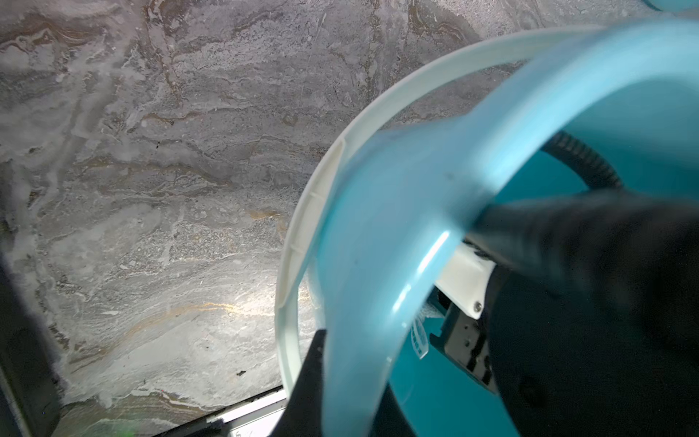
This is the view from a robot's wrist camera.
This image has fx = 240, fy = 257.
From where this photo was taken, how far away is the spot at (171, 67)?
19.7 cm.
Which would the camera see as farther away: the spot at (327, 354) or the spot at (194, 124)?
The spot at (194, 124).
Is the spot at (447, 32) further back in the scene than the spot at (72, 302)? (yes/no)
Yes.
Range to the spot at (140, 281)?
20.2 cm.
